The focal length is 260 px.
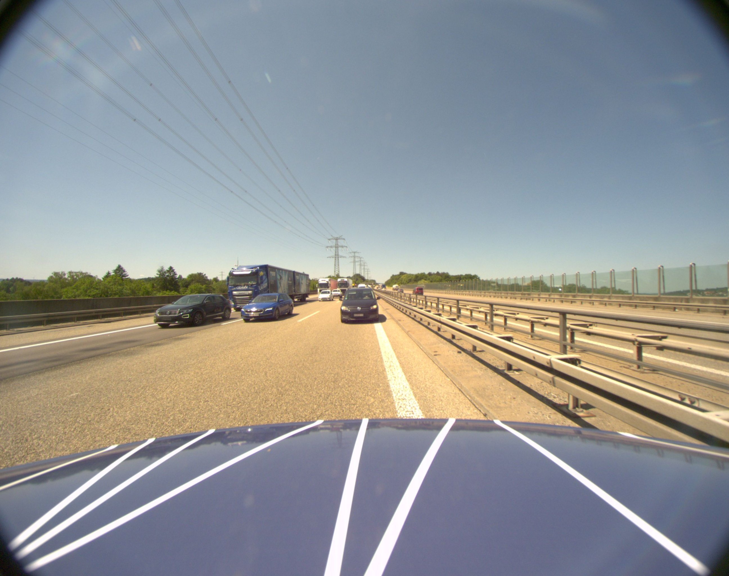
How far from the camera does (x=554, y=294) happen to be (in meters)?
32.4

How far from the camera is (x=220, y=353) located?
7163 millimetres

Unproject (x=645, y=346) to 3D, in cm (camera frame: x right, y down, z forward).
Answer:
(484, 97, 444)

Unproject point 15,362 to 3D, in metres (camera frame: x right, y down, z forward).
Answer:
(-9.19, 1.89, 6.72)

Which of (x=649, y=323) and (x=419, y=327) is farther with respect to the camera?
(x=649, y=323)

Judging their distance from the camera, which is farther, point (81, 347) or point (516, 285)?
point (516, 285)

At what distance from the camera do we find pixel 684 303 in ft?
62.3

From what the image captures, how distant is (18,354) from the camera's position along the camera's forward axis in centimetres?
781

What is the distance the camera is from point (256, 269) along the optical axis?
20.8 metres

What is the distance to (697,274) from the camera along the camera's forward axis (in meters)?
18.5

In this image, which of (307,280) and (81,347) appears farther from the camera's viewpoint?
(307,280)

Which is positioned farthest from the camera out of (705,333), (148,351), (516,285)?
(516,285)

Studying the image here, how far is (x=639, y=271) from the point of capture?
2257 centimetres

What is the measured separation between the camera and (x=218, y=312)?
46.2ft

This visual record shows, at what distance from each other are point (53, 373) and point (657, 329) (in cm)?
2024

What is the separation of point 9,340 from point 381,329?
15161mm

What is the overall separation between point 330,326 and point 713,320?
74.6ft

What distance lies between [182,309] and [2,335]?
728 centimetres

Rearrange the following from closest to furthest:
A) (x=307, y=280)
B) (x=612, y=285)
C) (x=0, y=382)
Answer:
(x=0, y=382) < (x=612, y=285) < (x=307, y=280)

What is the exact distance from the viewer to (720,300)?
17.2 meters

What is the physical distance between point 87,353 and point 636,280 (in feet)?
117

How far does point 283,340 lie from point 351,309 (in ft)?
11.3

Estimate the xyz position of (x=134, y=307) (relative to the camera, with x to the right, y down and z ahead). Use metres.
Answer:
(-16.83, 1.24, 18.62)
